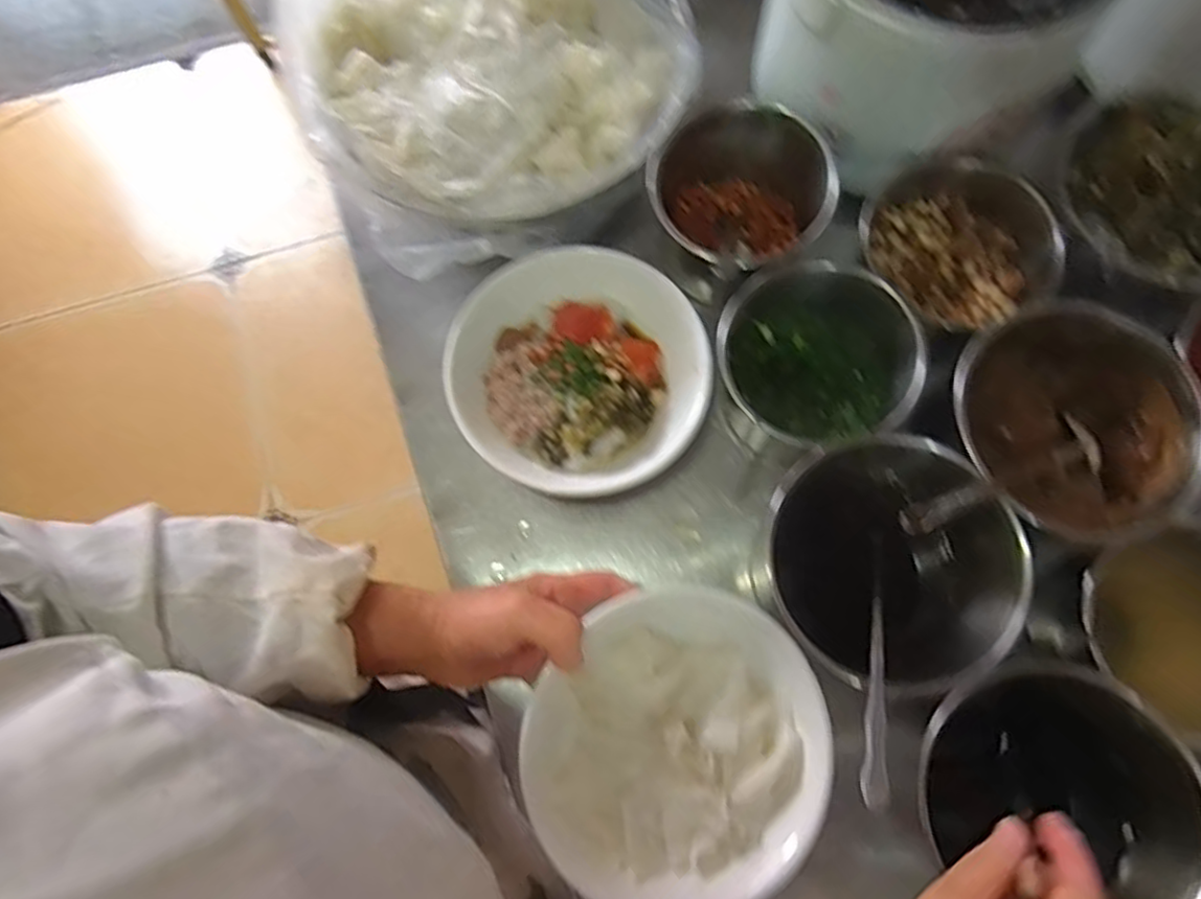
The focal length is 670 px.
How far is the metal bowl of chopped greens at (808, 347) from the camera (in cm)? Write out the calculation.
Endpoints: (716, 357), (927, 357)
Real size ≈ 15.7 cm
Size in the image = 927 - 716 = 211 px
Depth = focal length * real size / size in the image = 670 * 15.7 / 211 = 49.9 cm
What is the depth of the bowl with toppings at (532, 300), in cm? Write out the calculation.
Endpoints: (441, 372), (714, 372)
Real size ≈ 21.3 cm
Size in the image = 714 - 441 = 273 px
Depth = focal length * real size / size in the image = 670 * 21.3 / 273 = 52.3 cm
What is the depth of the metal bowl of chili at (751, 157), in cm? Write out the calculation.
Endpoints: (646, 184), (840, 184)
Real size ≈ 15.4 cm
Size in the image = 840 - 646 = 194 px
Depth = focal length * real size / size in the image = 670 * 15.4 / 194 = 53.2 cm
